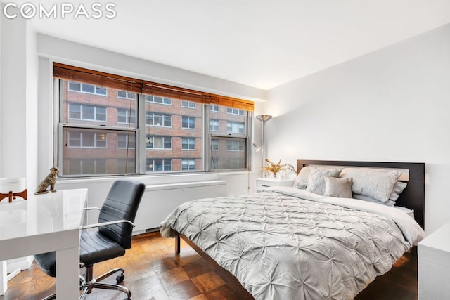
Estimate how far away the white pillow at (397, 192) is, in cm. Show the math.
Edge pixels: (403, 181), (391, 200)
Real size ≈ 25.4 cm
Size in pixels = √((403 - 391)² + (200 - 181)²) = 22 px
Focal length ≈ 220 px
Distance from the camera = focal length × real size / size in pixels = 220 × 25.4 / 22 = 254.0 cm
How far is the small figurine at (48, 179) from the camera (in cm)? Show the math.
Edge pixels: (56, 167), (38, 194)
Real size ≈ 31.5 cm
Size in pixels = √((56 - 38)² + (194 - 167)²) = 32 px
Distance from the camera = focal length × real size / size in pixels = 220 × 31.5 / 32 = 216.6 cm
